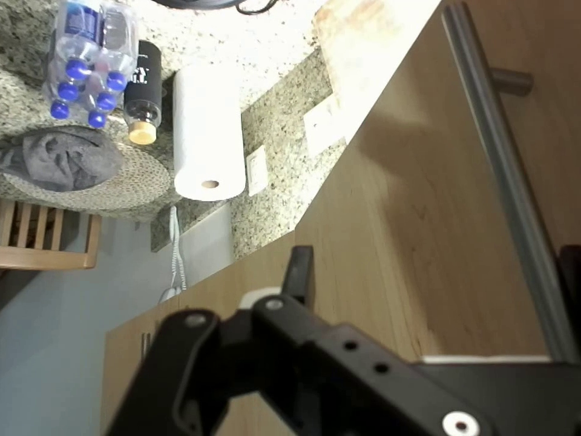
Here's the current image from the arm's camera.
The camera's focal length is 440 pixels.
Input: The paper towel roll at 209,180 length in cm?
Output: 32.4
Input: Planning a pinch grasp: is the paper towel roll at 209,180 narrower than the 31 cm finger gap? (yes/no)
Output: yes
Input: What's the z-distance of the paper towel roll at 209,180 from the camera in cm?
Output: 101.7
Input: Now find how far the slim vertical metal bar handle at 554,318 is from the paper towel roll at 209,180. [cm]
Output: 97.2
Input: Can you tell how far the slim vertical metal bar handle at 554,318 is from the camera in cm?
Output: 13.5
